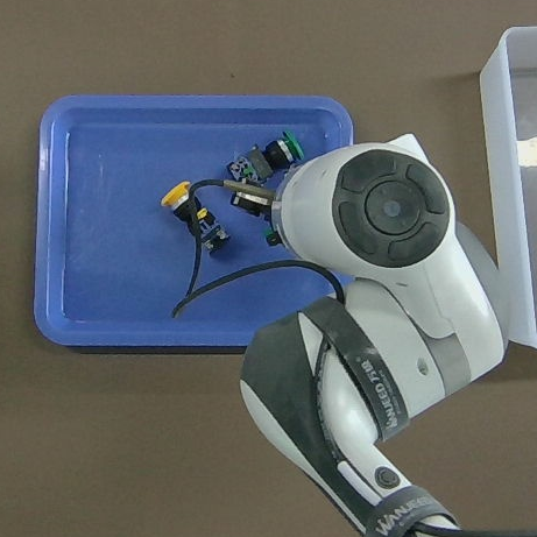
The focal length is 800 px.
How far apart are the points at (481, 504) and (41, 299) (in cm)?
51.6
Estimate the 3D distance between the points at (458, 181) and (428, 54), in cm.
15.1
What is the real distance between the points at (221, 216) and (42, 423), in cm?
29.3
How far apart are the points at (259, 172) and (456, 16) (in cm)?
30.1
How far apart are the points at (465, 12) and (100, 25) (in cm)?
42.0
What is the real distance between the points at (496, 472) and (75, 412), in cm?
45.4
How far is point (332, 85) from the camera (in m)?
0.90
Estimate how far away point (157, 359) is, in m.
0.86
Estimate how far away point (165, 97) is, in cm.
87.1
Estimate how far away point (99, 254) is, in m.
0.88
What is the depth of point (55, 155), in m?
0.87
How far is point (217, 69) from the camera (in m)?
0.90
